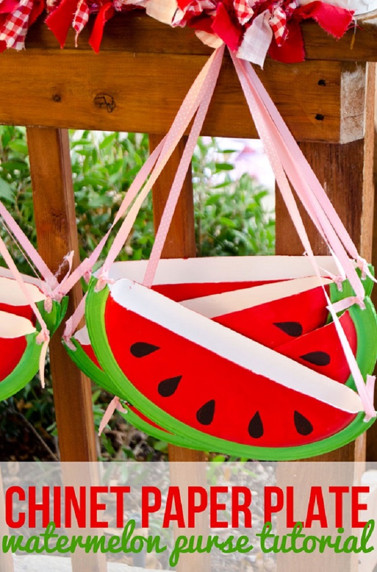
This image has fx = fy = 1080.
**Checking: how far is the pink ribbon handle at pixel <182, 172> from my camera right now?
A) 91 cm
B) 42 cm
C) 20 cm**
A

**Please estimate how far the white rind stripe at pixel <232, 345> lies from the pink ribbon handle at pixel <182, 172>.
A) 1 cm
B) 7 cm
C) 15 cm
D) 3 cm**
C

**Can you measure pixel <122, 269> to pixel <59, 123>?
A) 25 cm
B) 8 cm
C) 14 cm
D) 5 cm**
C

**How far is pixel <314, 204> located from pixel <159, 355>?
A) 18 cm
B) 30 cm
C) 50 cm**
A

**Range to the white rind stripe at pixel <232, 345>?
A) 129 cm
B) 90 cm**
B

